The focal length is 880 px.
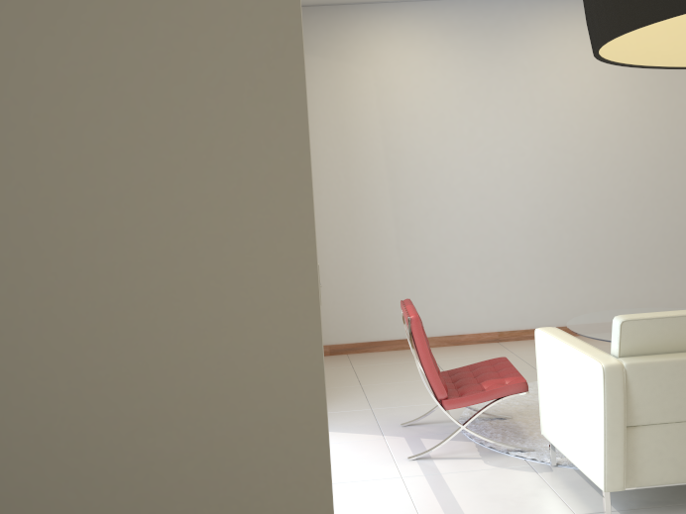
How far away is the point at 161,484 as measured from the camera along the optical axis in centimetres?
217

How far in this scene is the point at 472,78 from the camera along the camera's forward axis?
7.99 metres

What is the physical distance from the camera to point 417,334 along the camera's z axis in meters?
4.99

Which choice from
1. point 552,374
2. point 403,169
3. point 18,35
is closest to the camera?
point 18,35

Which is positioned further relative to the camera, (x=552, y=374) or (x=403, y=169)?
(x=403, y=169)

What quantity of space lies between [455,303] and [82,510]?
20.4 ft

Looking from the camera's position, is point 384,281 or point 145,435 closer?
point 145,435

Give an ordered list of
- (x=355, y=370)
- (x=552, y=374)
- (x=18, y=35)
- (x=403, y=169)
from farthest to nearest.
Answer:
1. (x=403, y=169)
2. (x=355, y=370)
3. (x=552, y=374)
4. (x=18, y=35)

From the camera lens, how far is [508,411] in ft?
19.3

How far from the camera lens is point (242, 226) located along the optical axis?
213cm

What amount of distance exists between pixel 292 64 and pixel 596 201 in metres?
6.56

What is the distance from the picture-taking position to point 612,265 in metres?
8.24

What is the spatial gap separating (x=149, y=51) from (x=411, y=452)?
11.9 ft

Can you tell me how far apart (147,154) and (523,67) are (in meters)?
6.47

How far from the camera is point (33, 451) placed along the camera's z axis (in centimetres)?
214

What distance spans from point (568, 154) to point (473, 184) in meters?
0.94

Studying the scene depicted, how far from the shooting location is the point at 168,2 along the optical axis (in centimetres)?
207

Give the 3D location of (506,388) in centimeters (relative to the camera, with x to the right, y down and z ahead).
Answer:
(91, 73, 502)

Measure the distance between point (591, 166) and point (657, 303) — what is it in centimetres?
143

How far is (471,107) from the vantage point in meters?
8.01

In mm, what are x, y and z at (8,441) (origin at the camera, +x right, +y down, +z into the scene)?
(-795, 436, 2129)

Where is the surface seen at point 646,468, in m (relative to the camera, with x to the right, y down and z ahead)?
(1.34, 0.93, 3.99)
